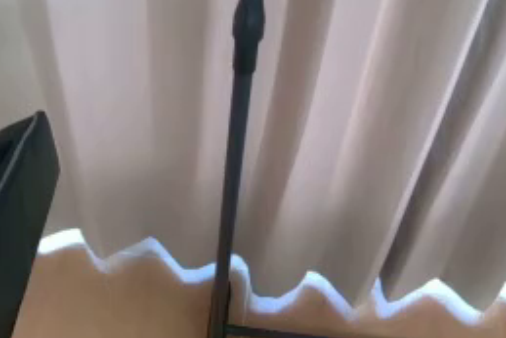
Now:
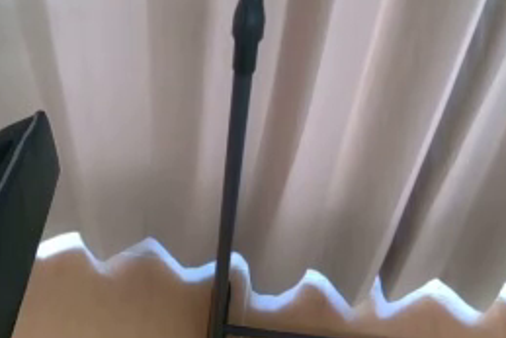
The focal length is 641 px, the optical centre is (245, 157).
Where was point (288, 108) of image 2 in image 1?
[288, 108]
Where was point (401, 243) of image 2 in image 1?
[402, 243]
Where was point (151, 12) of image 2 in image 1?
[152, 12]
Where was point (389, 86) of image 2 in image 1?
[390, 86]
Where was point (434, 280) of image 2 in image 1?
[434, 280]
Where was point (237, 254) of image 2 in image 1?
[237, 256]
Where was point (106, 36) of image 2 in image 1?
[107, 35]
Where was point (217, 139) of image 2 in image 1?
[218, 139]
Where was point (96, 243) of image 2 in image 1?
[97, 242]
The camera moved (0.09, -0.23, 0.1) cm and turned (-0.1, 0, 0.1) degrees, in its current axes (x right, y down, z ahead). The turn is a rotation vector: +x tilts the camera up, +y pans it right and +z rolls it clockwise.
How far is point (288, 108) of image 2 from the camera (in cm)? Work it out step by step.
Match in image 1: (288, 108)
Lens distortion: small
With the camera's turn undone = (288, 108) rotated by (0.1, 0, -0.1) degrees = (288, 107)
Shift in y = 107 - 108 = -1 px, too small to triangulate
Depth by eye ≈ 100.9 cm
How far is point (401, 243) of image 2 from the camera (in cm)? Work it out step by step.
Match in image 1: (402, 243)
Lens distortion: small
With the camera's turn undone = (402, 243) rotated by (0.1, 0, -0.1) degrees = (402, 242)
Shift in x = 402 - 401 = 1 px, too small to triangulate
Depth by eye ≈ 122.5 cm
